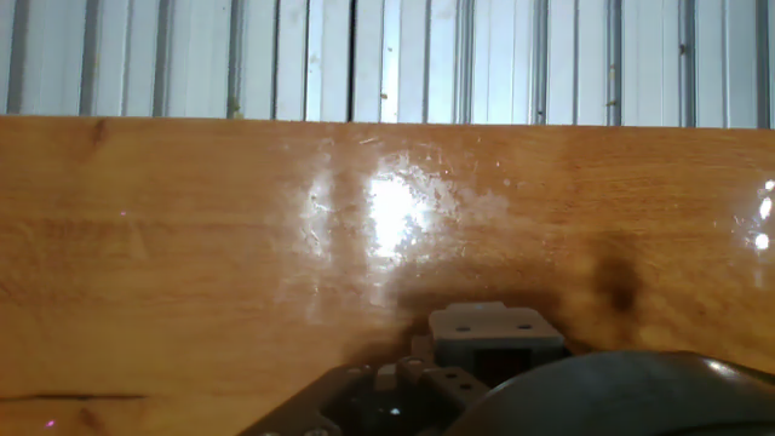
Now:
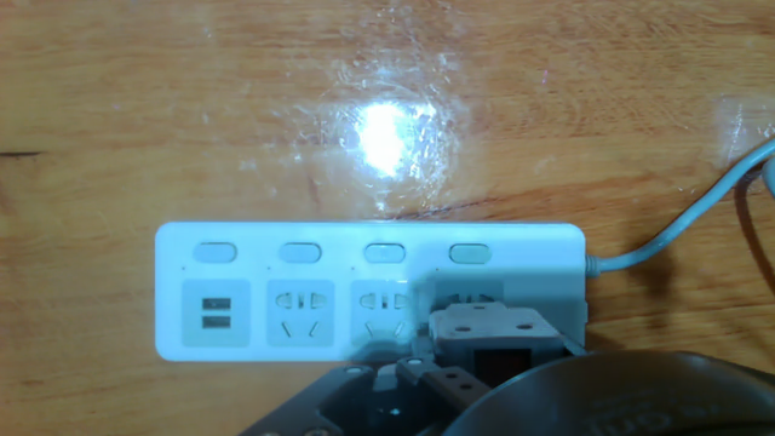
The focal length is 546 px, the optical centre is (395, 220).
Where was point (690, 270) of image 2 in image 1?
out of view
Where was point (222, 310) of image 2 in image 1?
out of view
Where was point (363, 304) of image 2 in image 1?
out of view
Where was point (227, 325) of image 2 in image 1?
out of view
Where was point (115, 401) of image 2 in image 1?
out of view
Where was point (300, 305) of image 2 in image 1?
out of view
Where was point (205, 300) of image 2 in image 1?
out of view
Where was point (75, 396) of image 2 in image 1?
out of view
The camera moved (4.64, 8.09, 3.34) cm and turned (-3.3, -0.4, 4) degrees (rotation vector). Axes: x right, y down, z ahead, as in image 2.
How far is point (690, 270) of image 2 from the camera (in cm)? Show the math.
In image 1: out of view, so can't triangulate
Estimated depth ≈ 30.2 cm
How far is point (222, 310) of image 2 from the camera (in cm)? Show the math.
In image 1: out of view, so can't triangulate
Estimated depth ≈ 27.3 cm
